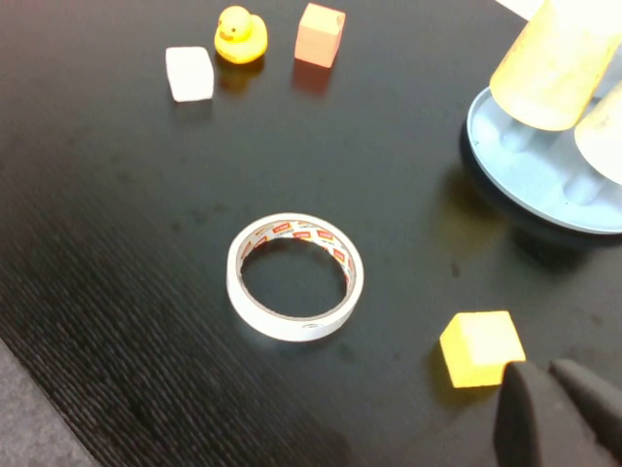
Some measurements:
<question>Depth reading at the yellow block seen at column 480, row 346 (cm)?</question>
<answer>~34.3 cm.</answer>
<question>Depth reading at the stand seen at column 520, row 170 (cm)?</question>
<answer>~47.6 cm.</answer>
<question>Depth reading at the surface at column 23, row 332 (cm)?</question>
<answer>~33.7 cm.</answer>
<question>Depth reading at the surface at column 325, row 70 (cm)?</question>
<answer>~51.2 cm.</answer>
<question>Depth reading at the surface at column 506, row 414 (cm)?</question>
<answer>~10.9 cm.</answer>
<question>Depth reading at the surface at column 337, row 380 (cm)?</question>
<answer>~35.1 cm.</answer>
